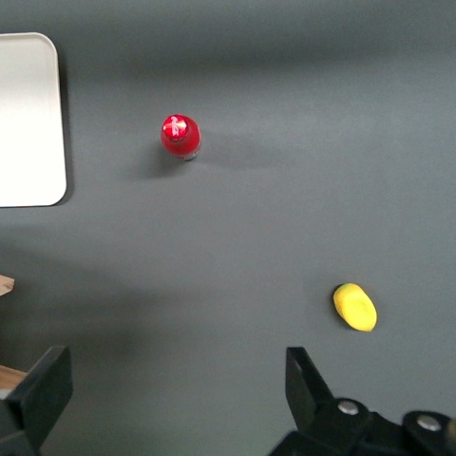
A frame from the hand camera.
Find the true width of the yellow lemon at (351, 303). 0.051 meters.
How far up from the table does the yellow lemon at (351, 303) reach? 0.048 meters.
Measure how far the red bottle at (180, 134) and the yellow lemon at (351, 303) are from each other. 0.389 meters.
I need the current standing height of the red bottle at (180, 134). 0.192 meters.
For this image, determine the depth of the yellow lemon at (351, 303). 0.585 meters.
